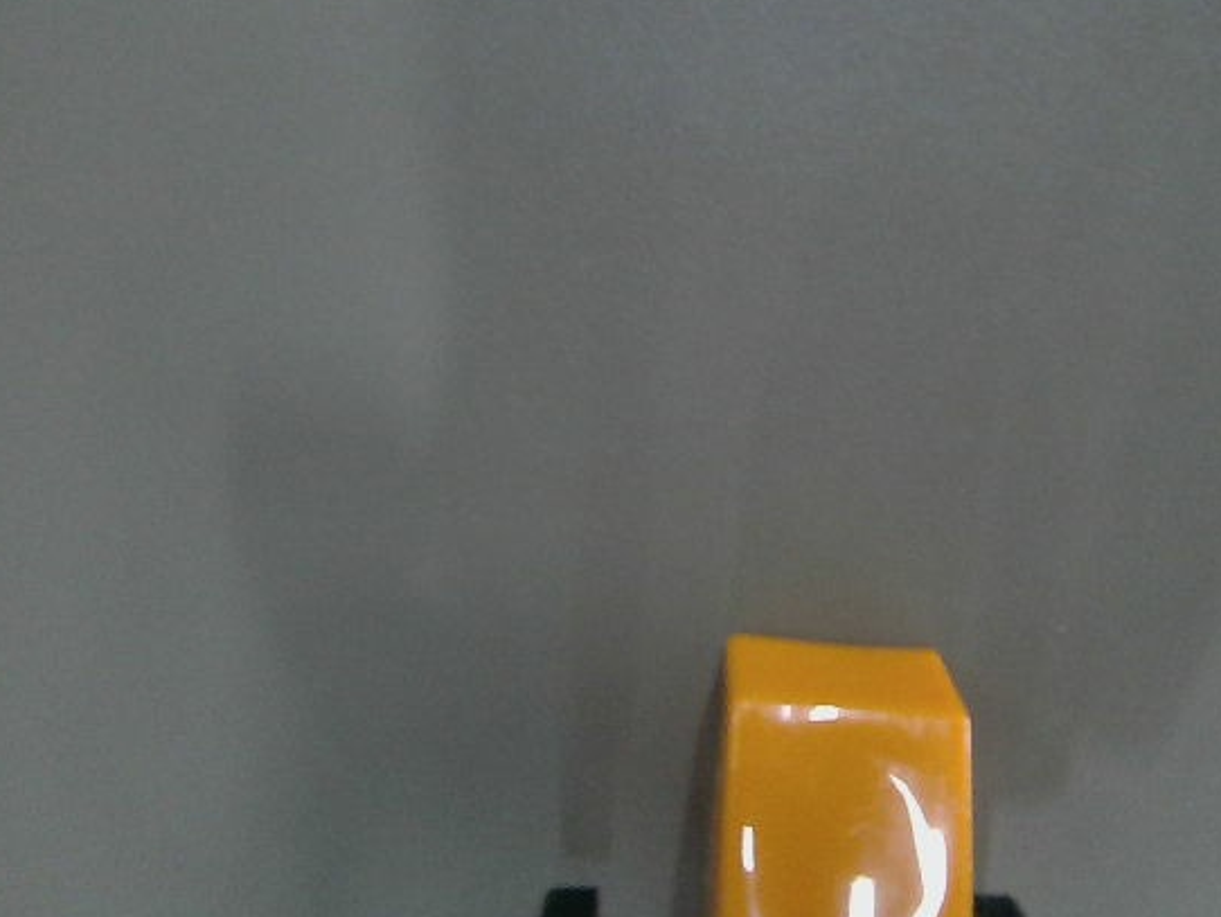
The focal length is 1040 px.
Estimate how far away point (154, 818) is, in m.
0.16
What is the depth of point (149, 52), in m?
0.14
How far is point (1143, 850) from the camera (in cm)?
16.0
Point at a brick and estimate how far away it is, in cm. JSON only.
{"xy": [848, 789], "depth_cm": 13.1}
